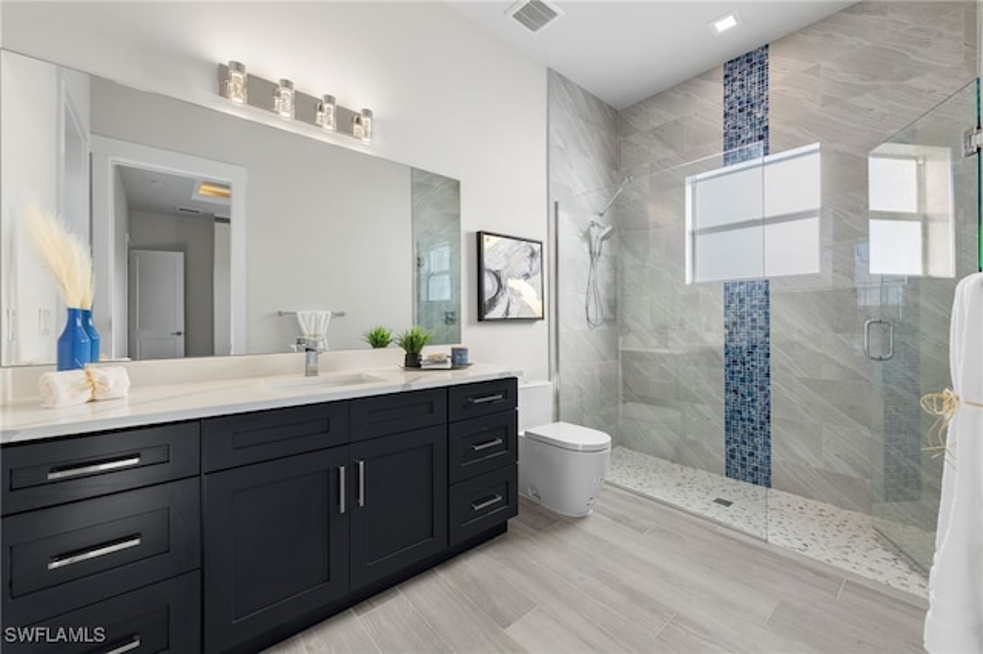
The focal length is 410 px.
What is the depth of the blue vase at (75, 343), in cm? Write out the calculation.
Endpoints: (73, 308), (73, 369)
True span ≈ 19.6 cm
Span in pixels = 369 - 308 = 61 px
Depth = focal length * true span / span in pixels = 410 * 19.6 / 61 = 131.7 cm
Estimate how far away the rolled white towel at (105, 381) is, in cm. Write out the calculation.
Endpoints: (87, 381), (130, 381)
True span ≈ 13.5 cm
Span in pixels = 130 - 87 = 43 px
Depth = focal length * true span / span in pixels = 410 * 13.5 / 43 = 128.7 cm
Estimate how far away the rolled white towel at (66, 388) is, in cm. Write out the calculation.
Endpoints: (39, 388), (92, 388)
True span ≈ 15.2 cm
Span in pixels = 92 - 39 = 53 px
Depth = focal length * true span / span in pixels = 410 * 15.2 / 53 = 117.6 cm
